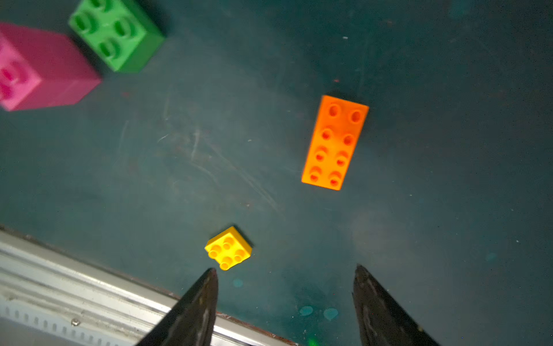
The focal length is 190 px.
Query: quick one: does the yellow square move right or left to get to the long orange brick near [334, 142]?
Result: right
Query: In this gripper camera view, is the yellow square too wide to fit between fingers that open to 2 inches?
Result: No
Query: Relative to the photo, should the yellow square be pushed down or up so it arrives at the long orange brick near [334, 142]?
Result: up
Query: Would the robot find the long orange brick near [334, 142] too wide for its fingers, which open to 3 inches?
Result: No
